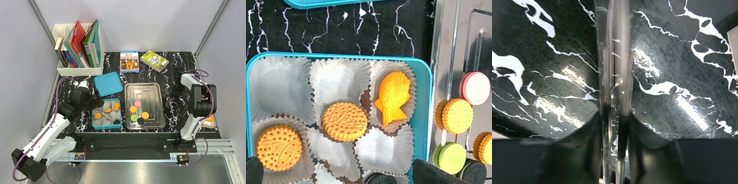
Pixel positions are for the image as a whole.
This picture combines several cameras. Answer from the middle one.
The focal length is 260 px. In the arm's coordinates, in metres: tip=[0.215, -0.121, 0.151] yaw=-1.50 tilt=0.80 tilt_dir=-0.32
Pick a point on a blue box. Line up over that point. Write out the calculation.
Blue box: at (249, 114)
Spot straight below the gripper: (295, 131)
Offset right in the image: about -0.047 m
Offset up in the image: about 0.021 m
Image right, in the arm's axes = (cos(yaw), sin(yaw)) = (cos(-1.50), sin(-1.50)) = (0.071, -0.997)
Image up, in the arm's axes = (-sin(yaw), cos(yaw)) = (0.997, 0.071)
Move = offset right * image right + offset up * image up = -0.047 * (0.071, -0.997) + 0.021 * (0.997, 0.071) = (0.018, 0.048) m
Target = tip + move = (0.215, -0.121) + (0.018, 0.048) = (0.233, -0.073) m
Distance to move = sqrt(0.018^2 + 0.048^2) = 0.051 m
Lined up already (within 0.02 m)? 0.051 >= 0.02, so no
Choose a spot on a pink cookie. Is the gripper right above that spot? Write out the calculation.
Pink cookie: at (475, 88)
Spot straight below the gripper: (295, 131)
Offset right in the image: about 0.251 m
Offset up in the image: about 0.047 m
Image right, in the arm's axes = (cos(yaw), sin(yaw)) = (cos(-1.50), sin(-1.50)) = (0.071, -0.997)
Image up, in the arm's axes = (-sin(yaw), cos(yaw)) = (0.997, 0.071)
Move = offset right * image right + offset up * image up = 0.251 * (0.071, -0.997) + 0.047 * (0.997, 0.071) = (0.065, -0.247) m
Target = tip + move = (0.215, -0.121) + (0.065, -0.247) = (0.280, -0.368) m
Distance to move = sqrt(0.065^2 + (-0.247)^2) = 0.255 m
Lined up (within 0.02 m)? 0.255 >= 0.02, so no
